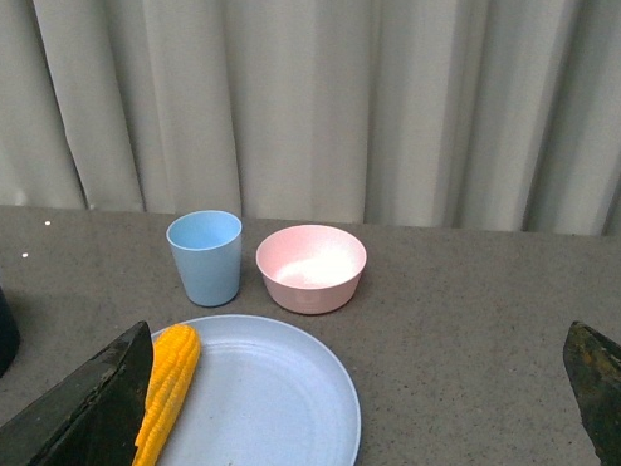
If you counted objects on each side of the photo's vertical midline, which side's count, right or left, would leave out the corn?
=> right
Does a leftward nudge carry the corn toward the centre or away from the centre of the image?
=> away from the centre
